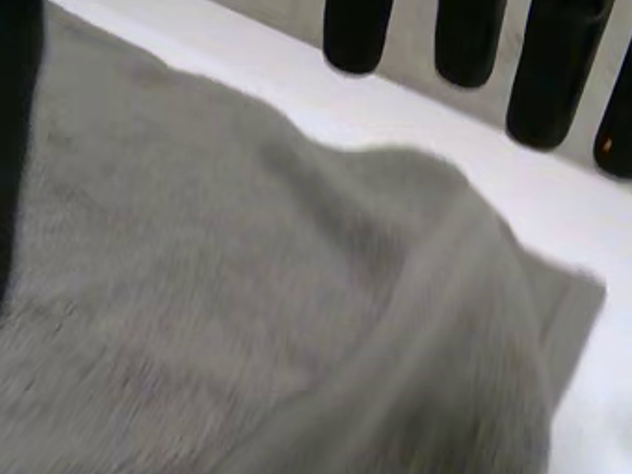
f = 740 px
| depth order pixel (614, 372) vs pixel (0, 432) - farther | pixel (614, 372) |
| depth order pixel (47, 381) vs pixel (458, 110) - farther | pixel (458, 110) |
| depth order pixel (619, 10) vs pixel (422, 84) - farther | pixel (422, 84) |
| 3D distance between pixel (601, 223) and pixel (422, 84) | 9.7 inches |
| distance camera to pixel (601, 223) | 20.4 inches |
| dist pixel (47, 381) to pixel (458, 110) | 21.0 inches |
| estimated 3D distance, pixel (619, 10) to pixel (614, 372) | 14.8 inches |
